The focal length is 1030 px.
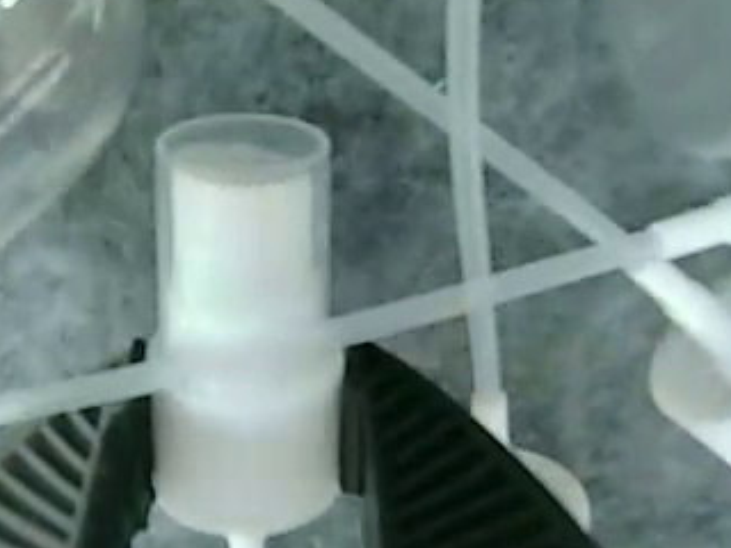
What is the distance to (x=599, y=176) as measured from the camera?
0.123m

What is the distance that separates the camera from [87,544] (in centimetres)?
9.7

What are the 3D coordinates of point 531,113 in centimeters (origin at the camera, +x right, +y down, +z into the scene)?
(1.9, -1.8, 12.0)

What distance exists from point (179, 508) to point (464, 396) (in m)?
0.041

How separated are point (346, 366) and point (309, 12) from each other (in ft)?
0.139

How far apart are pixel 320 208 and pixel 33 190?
0.036 m

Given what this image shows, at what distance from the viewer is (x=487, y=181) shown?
12.4 cm

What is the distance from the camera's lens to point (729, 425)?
12.1 centimetres

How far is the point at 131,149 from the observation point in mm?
120

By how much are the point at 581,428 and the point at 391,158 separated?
4.7cm

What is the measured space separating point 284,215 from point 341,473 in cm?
3.5

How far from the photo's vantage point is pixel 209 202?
4.17 inches

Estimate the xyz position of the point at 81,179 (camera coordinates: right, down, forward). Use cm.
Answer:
(-3.4, -1.1, 12.1)

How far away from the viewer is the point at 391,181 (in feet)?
0.405

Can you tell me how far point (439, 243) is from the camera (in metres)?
0.128

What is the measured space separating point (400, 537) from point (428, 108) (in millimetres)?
49

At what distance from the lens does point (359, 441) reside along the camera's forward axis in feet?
0.392

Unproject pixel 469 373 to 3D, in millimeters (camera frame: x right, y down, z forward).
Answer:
(14, 13, 137)
